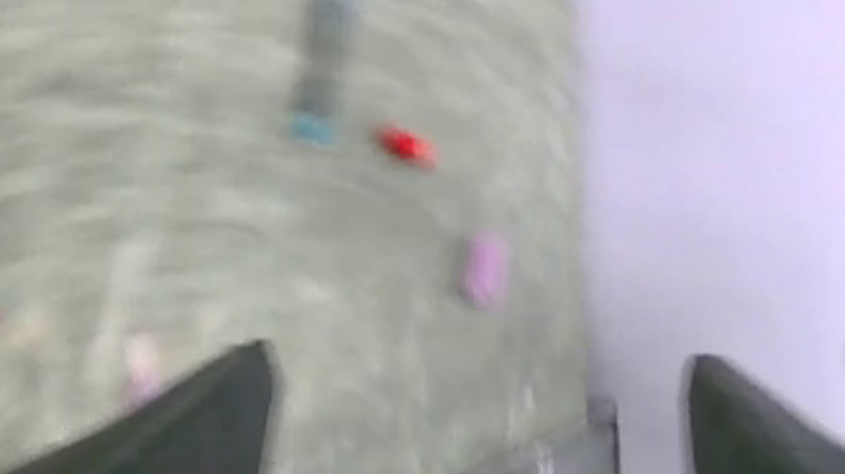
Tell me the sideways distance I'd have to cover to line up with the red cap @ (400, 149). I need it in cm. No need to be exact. 7 left
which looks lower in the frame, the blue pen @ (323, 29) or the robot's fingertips the robot's fingertips
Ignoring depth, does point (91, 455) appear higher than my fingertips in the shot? no
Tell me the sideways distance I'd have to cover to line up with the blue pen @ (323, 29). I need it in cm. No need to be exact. 10 left
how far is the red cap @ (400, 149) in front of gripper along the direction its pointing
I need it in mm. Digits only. 326
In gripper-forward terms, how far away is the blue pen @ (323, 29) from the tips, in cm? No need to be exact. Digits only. 34
